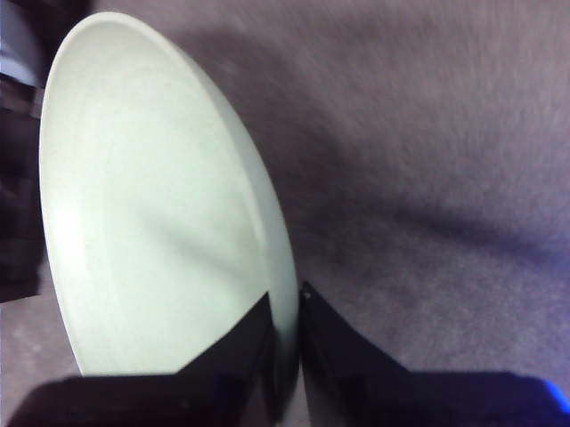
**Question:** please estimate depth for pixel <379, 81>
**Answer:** It's roughly 19.1 centimetres from the lens.

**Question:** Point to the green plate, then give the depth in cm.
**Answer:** <152, 214>, 20.0 centimetres

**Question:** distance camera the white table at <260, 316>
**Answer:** I can't spot any white table.

